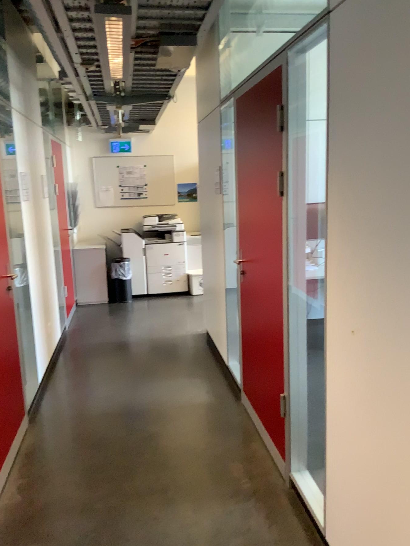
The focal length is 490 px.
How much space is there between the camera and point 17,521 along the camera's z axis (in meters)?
2.35

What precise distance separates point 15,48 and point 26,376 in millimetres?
2396

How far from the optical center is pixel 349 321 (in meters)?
1.71

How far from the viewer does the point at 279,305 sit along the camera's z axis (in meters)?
2.51

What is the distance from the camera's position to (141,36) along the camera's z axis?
7.63ft

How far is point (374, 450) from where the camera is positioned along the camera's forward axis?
158 centimetres

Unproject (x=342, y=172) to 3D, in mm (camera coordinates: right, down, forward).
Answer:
(474, -348, 1686)

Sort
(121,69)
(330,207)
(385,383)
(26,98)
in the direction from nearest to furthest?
(385,383), (330,207), (121,69), (26,98)

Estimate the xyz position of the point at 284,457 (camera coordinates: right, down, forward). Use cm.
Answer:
(43, 101, 269)

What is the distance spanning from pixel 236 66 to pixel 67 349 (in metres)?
3.00

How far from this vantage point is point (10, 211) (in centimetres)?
314

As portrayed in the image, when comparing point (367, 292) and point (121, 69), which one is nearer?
point (367, 292)

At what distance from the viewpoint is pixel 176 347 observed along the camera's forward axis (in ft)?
15.6

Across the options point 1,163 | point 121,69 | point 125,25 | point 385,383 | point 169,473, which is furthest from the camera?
point 1,163

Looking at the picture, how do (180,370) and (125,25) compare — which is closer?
(125,25)

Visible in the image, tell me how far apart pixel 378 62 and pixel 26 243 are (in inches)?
113

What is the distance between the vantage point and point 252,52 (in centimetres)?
346

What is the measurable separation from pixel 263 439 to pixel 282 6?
3.51 metres

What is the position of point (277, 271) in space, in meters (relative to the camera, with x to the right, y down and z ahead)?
(0.37, -0.01, 2.50)

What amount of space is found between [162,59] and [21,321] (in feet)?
6.37

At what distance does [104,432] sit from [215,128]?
98.3 inches

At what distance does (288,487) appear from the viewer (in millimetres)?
2545

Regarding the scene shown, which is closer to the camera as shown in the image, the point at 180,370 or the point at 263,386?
the point at 263,386
